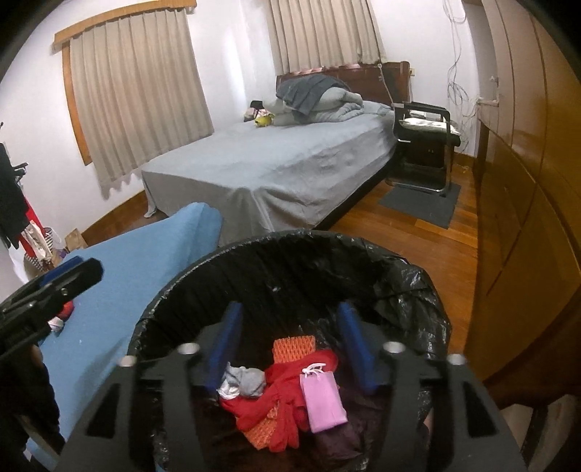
Seen from the camera, point (343,176) lies at a depth of 111.4 cm.
Seen from the camera, point (342,196) lies at a depth of 115.1 cm.
Seen from the camera, point (248,165) lies at a depth of 83.4 cm.
Seen from the camera, point (333,70) lies at a depth of 194.2 cm.
Seen from the camera, point (425,247) lies at a depth of 97.7 cm.
Seen from the camera, point (259,217) lies at a depth of 76.2 cm.
The distance between the camera and point (318,294) comes out to 33.5 cm.
